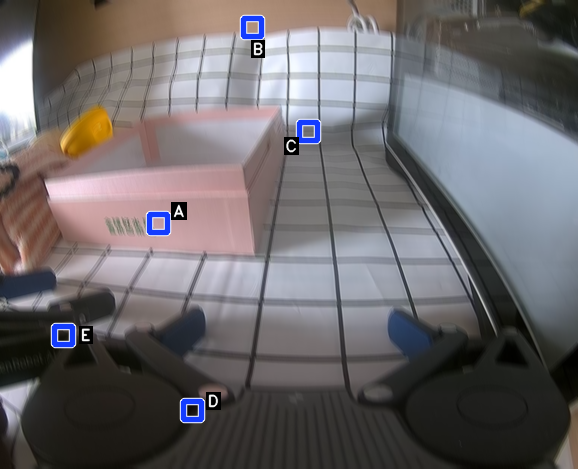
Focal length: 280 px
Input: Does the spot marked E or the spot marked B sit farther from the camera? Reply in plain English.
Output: Of the spot marked E and the spot marked B, the one with the larger depth is the spot marked B.
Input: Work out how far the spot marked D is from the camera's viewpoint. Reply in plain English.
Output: From the look of it, the spot marked D is 5.1 cm from the camera.
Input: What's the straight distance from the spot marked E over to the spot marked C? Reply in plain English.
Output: Measured in 3D, the distance from the spot marked E to the spot marked C is 39.7 cm.
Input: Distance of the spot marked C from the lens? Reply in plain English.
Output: Seen from the camera, the spot marked C lies at a depth of 40.4 cm.
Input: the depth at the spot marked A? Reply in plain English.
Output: In this image, the depth of the spot marked A is roughly 21.3 cm.
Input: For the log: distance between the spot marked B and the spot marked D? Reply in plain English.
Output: Measured point to point, the spot marked B and the spot marked D are 46.0 cm apart.
